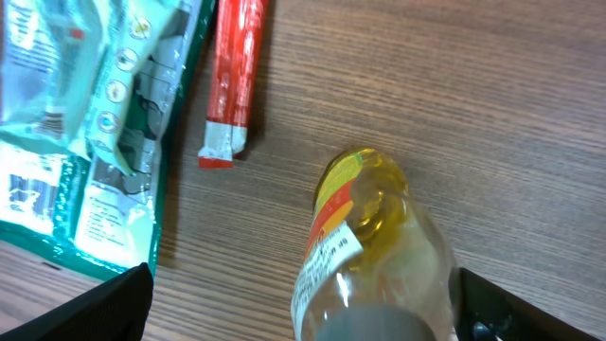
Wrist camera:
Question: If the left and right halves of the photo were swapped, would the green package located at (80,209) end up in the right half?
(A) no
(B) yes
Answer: (B)

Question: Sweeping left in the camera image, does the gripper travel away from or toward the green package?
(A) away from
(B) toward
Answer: (B)

